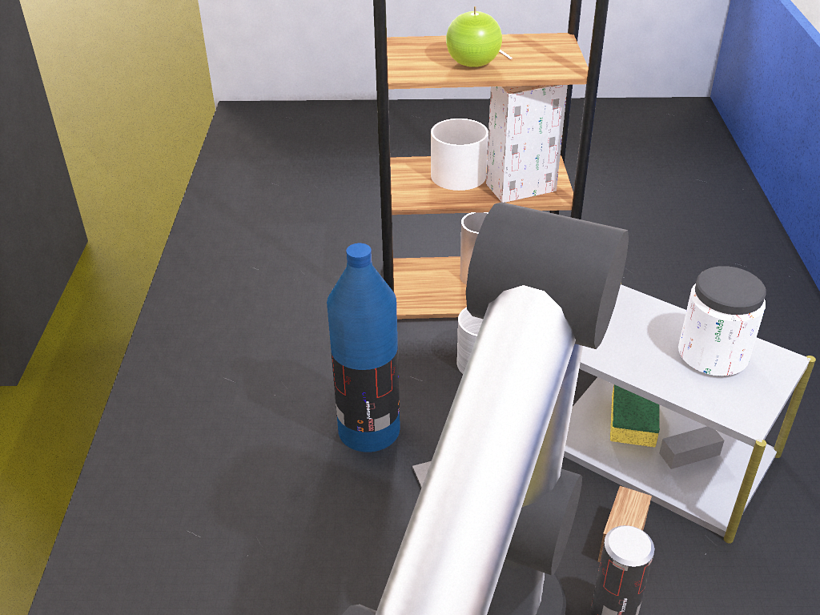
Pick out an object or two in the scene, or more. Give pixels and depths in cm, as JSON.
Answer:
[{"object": "mug", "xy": [459, 158], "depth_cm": 135.7}, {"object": "bottle", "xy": [364, 354], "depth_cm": 114.4}]

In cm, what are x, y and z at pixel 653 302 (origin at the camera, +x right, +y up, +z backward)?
(32.9, 0.7, -122.5)

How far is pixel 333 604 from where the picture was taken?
107.2cm

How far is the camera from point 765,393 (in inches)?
42.80

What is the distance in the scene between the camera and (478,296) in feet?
2.555

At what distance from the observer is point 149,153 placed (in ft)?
10.699

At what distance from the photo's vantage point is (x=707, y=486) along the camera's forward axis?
119.0cm

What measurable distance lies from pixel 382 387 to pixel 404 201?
321 mm

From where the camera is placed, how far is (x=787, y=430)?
47.52 inches

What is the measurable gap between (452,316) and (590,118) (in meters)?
0.401

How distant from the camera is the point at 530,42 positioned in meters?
1.323

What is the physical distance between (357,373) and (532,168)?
420 mm

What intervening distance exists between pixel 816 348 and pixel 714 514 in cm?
40.9

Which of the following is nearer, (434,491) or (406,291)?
(434,491)

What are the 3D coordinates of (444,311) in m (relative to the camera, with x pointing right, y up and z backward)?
(0.057, -0.007, -1.482)

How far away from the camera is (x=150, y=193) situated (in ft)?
10.004

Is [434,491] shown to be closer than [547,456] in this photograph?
Yes

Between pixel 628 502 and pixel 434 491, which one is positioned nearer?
pixel 434 491
